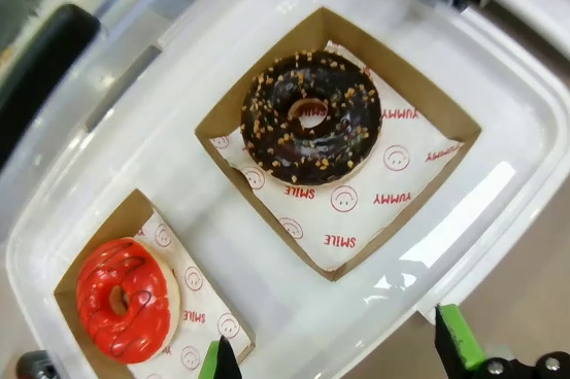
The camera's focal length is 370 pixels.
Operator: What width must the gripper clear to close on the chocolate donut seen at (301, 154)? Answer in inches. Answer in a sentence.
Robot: The physical width of the chocolate donut seen at (301, 154) comes out to 3.5 in.
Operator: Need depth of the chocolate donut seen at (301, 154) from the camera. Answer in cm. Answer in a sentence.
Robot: From where the picture was taken, the chocolate donut seen at (301, 154) is about 22.6 cm away.
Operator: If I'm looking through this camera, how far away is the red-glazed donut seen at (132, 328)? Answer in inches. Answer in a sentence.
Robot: The red-glazed donut seen at (132, 328) is at a depth of 9.1 in.
